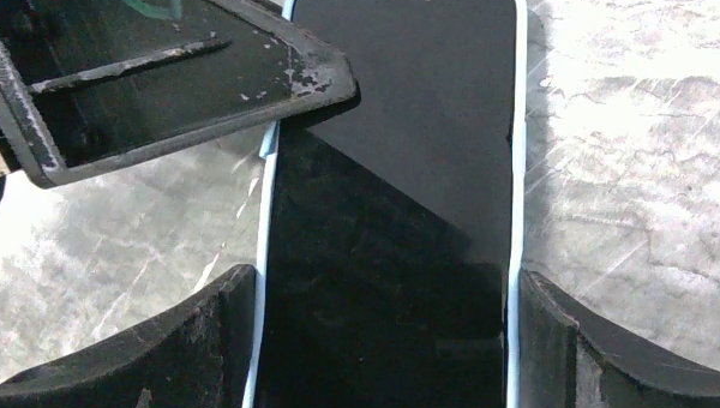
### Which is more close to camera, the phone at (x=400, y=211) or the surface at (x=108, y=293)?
phone at (x=400, y=211)

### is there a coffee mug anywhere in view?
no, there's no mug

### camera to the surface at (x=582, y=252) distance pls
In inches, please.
5.6

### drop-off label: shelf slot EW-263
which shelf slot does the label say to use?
the label says slot EW-263.

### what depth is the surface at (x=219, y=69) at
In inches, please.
5.8

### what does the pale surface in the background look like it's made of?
it looks like stone or something with a stone-like finish, with a rough, veined texture.

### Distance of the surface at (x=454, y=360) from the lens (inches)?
5.5

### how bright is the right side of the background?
it's very bright and looks a bit washed out in places.

